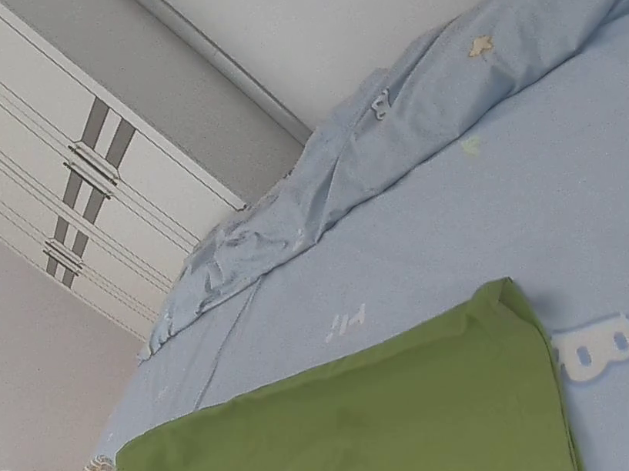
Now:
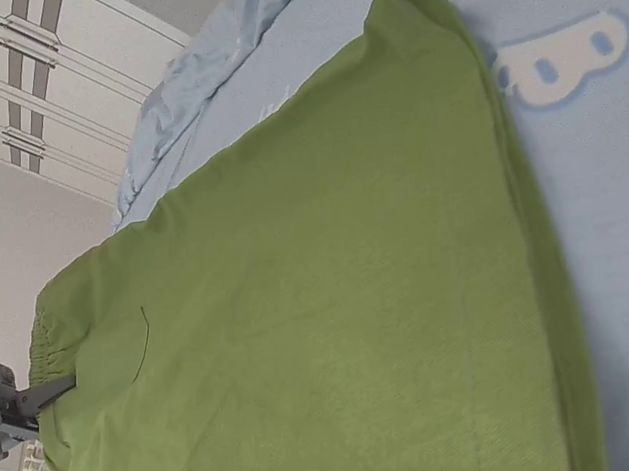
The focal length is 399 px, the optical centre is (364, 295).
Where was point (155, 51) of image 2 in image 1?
[210, 208]
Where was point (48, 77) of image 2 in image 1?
[101, 205]
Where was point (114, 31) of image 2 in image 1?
[173, 182]
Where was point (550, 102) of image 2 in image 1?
[585, 380]
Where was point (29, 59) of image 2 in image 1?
[88, 185]
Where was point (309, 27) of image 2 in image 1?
[377, 246]
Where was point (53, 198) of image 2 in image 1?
[78, 315]
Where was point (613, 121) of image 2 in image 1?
[626, 404]
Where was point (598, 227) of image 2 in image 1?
out of view
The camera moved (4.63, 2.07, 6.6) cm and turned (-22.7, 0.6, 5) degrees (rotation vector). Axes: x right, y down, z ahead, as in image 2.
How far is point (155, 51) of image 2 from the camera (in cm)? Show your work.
Match in image 1: (210, 208)
Lens distortion: too large to triangulate
Depth by eye ≈ 110.5 cm
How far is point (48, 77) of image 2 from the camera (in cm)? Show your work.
Match in image 1: (101, 205)
Lens distortion: too large to triangulate
Depth by eye ≈ 118.2 cm
